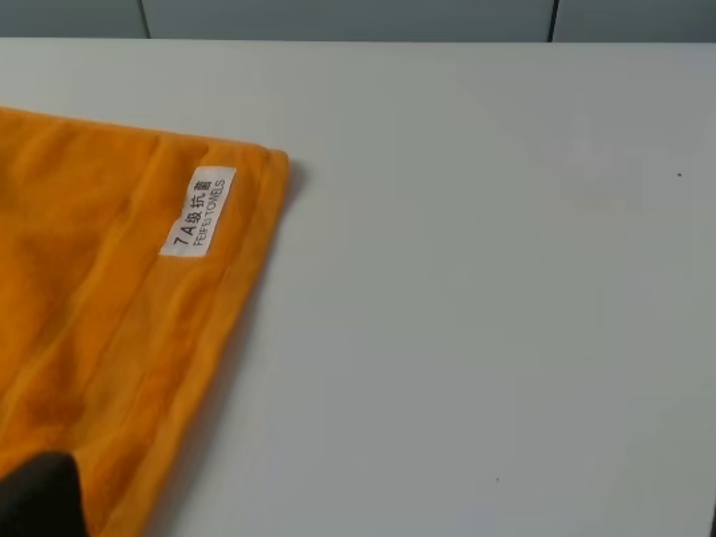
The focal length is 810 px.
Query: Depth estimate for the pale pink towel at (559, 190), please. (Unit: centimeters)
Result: I can't find the pale pink towel in this picture.
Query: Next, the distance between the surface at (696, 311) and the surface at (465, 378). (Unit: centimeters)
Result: Around 14.4 cm, point to point.
